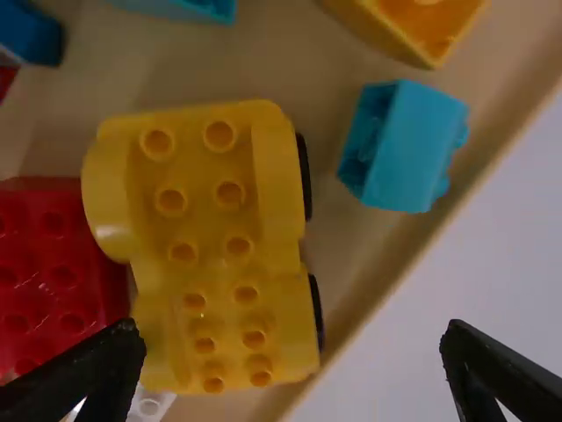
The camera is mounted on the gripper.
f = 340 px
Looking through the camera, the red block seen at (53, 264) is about 102 mm away.
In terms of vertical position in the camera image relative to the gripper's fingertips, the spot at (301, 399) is further down.
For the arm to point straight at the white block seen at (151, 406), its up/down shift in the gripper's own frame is 57 mm down.
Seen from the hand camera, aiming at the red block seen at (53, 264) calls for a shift up.
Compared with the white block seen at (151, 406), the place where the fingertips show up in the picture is higher.
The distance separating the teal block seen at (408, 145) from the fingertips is 61 mm.
